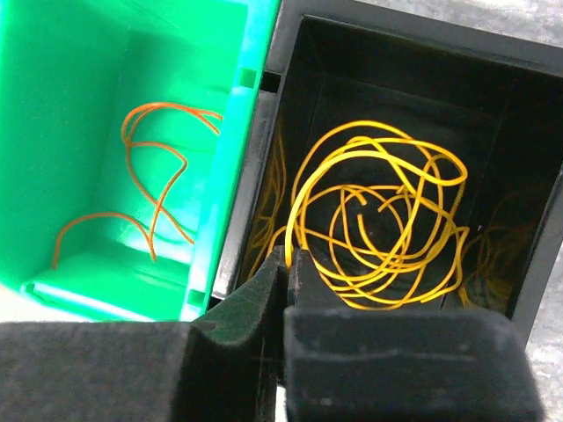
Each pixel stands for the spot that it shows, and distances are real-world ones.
Between the spot at pixel (294, 177) and the spot at pixel (439, 141), what's the distance?
approx. 8.2 centimeters
Looking at this photo, is the spot at pixel (294, 177) or the spot at pixel (535, 221) farther from where the picture was taken?
the spot at pixel (294, 177)
the depth at the spot at pixel (299, 269)?
approx. 11.6 centimeters
How far off is the spot at pixel (546, 37) from the spot at pixel (535, 221)?
approx. 12.0 centimeters
Does the camera see the spot at pixel (439, 141) from a shorter distance than the spot at pixel (257, 239)?
no
